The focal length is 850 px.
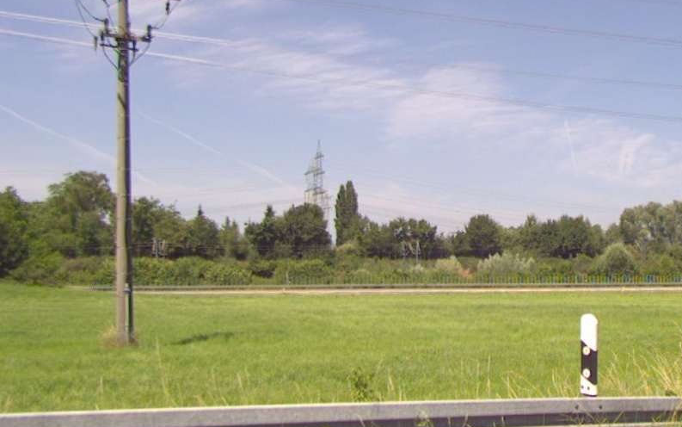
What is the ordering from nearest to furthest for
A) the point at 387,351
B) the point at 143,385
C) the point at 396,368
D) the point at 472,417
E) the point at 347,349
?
the point at 472,417
the point at 143,385
the point at 396,368
the point at 387,351
the point at 347,349

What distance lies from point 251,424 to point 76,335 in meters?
26.7

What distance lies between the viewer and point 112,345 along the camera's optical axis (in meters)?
34.2

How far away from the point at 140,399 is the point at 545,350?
14210mm

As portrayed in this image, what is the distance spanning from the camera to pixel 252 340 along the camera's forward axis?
37.7 metres

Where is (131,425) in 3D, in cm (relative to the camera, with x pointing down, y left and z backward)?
(388, 392, -1670)

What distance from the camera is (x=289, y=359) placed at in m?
27.0

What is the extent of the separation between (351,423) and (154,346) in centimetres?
1875

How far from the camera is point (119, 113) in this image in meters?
34.9

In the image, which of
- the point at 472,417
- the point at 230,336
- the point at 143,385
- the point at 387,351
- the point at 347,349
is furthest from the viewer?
the point at 230,336

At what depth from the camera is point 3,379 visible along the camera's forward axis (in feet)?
78.0

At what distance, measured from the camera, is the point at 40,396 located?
1996 cm

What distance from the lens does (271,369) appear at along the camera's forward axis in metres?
24.1

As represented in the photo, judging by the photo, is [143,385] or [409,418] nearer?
[409,418]

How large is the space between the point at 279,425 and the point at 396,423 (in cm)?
229

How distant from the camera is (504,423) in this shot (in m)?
15.9

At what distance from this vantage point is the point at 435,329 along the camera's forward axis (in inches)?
1553

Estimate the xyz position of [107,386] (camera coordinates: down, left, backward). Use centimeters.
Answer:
(395, 541, -2081)

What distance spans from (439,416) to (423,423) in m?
1.18

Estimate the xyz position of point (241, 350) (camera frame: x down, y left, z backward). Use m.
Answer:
(4.78, 3.52, -31.42)

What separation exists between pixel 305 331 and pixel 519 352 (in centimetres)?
1396

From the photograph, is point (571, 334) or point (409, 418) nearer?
point (409, 418)

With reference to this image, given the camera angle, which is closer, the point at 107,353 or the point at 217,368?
the point at 217,368
